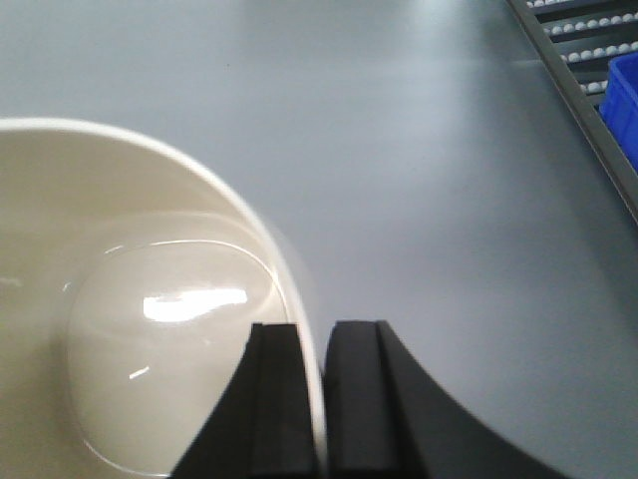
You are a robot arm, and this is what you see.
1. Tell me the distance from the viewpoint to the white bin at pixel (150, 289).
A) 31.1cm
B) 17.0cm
B) 17.0cm
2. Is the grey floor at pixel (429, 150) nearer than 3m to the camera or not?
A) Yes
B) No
A) Yes
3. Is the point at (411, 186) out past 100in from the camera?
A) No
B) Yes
A) No
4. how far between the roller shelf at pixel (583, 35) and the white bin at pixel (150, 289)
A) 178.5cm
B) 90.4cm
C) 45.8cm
A) 178.5cm
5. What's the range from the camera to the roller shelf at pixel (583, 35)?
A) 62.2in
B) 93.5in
A) 62.2in
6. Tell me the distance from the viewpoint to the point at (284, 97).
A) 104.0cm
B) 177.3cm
B) 177.3cm
